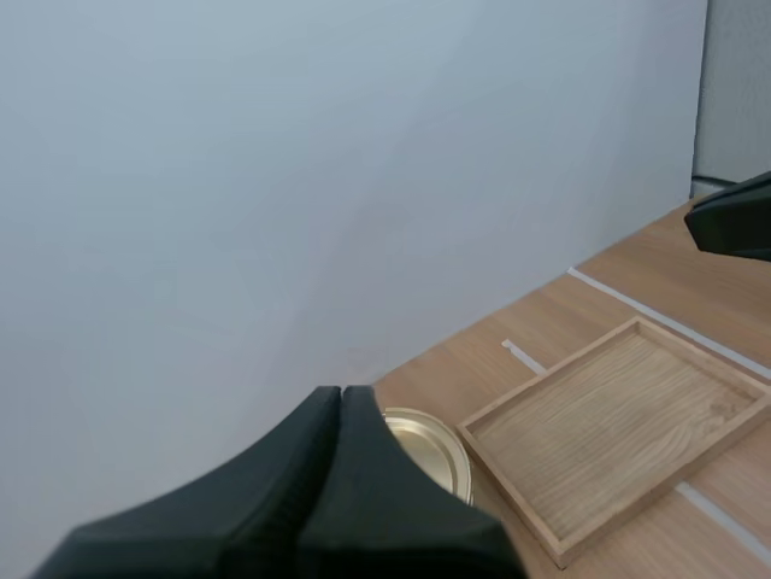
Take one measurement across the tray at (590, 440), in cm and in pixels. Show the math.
Real span ≈ 15.7 cm
Edge pixels: (571, 356), (668, 489)
Span in pixels = √((668 − 571)² + (489 − 356)²) = 165 px
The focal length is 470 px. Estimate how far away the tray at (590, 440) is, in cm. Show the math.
Distance = focal length × real span ÷ span in pixels = 470 × 15.7 ÷ 165 = 44.7 cm
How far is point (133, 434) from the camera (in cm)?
50.7
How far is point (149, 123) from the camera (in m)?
0.386
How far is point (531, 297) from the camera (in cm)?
64.7
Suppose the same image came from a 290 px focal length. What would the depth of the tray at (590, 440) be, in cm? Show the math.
Distance = focal length × real span ÷ span in pixels = 290 × 15.7 ÷ 165 = 27.6 cm
